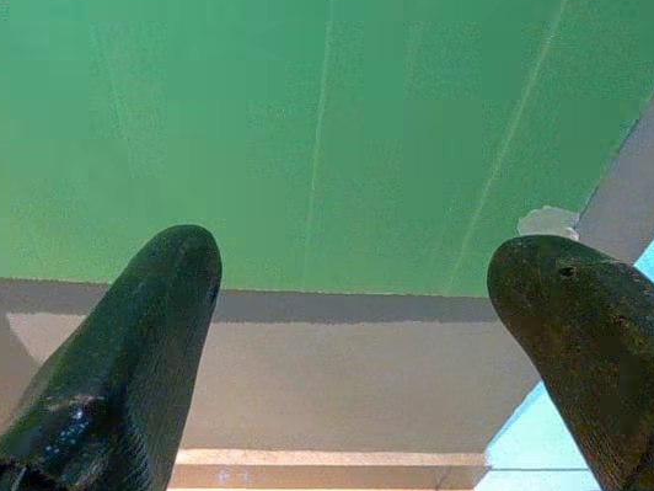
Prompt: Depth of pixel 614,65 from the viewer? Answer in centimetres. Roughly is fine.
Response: 29 centimetres

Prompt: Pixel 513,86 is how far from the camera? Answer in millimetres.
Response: 294 millimetres

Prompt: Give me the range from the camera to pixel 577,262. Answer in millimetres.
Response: 80 millimetres

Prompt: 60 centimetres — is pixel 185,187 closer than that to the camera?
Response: yes

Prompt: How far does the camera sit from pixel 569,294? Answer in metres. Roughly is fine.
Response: 0.08 metres

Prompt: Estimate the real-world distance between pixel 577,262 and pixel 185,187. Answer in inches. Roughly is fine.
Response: 11 inches

